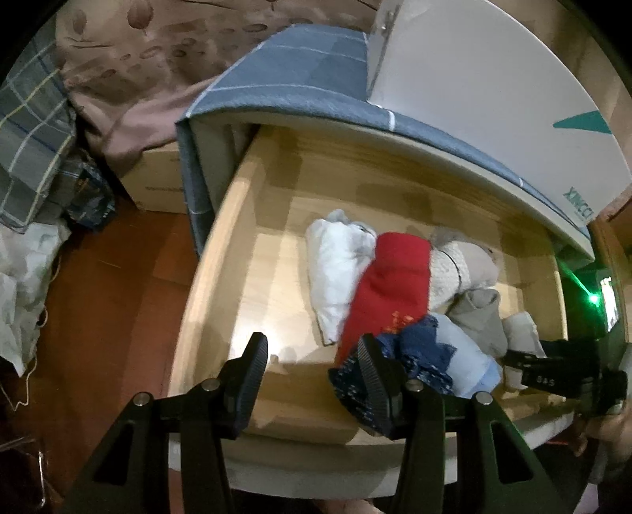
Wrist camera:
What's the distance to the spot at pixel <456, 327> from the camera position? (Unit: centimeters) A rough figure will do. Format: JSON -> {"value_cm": 19}
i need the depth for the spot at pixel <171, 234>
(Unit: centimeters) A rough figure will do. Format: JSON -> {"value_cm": 58}
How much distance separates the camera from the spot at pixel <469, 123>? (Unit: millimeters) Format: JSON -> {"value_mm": 126}
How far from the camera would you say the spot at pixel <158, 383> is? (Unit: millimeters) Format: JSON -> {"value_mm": 436}
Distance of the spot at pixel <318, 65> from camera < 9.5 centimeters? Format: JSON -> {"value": false}
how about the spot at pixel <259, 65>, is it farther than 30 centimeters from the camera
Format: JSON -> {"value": false}
